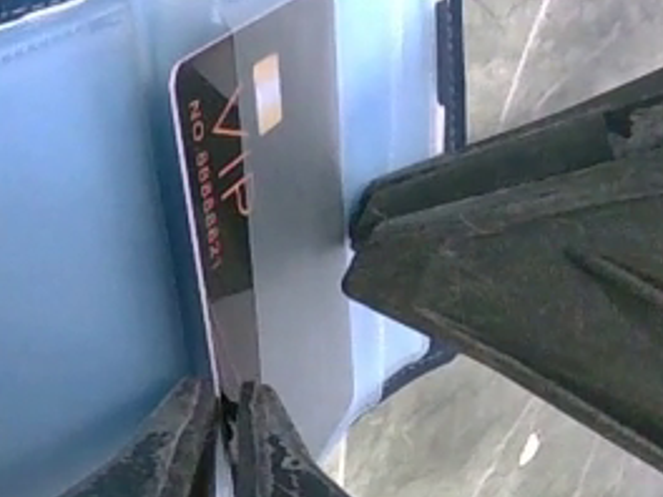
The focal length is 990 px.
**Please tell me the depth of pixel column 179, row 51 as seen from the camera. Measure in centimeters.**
The camera is 13.6 centimeters from pixel column 179, row 51.

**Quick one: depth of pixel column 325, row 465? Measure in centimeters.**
I'd say 21.1 centimeters.

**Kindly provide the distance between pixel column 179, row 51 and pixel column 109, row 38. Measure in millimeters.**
Somewhere around 10 millimeters.

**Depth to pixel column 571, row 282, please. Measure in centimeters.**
The camera is 15.8 centimeters from pixel column 571, row 282.

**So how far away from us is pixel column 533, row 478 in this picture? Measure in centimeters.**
Somewhere near 29.6 centimeters.

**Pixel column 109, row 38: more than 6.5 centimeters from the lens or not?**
yep

